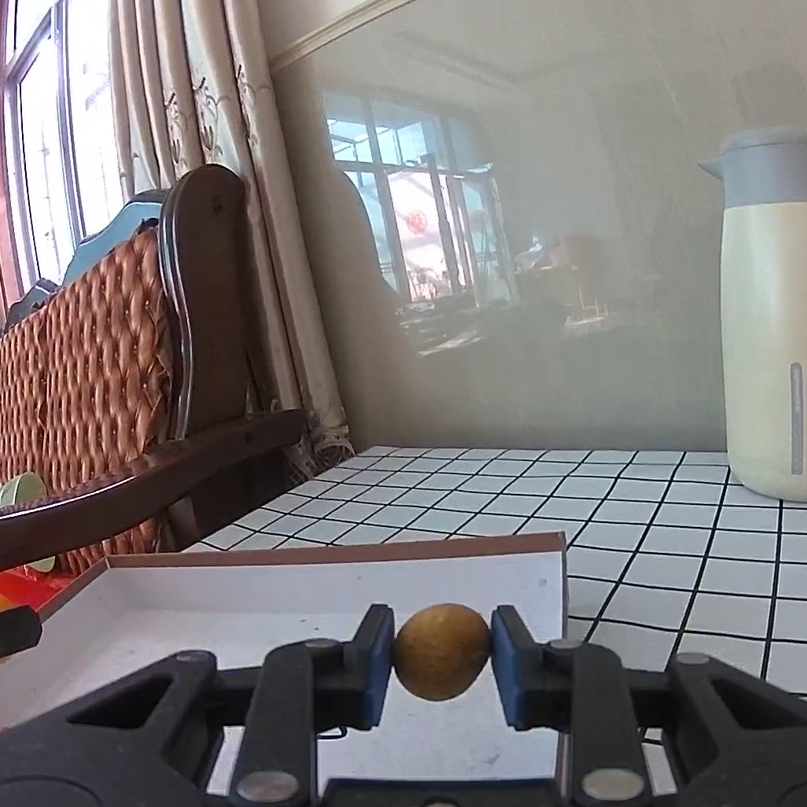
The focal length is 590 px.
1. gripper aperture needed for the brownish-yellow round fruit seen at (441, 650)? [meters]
The estimated width of the brownish-yellow round fruit seen at (441, 650) is 0.019 meters.
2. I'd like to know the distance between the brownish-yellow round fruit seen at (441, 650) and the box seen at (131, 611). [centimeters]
The box seen at (131, 611) lies at a distance from the brownish-yellow round fruit seen at (441, 650) of about 35.4 centimeters.
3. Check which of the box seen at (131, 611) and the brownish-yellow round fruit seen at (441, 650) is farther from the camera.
Of the box seen at (131, 611) and the brownish-yellow round fruit seen at (441, 650), the one farther from the camera is the box.
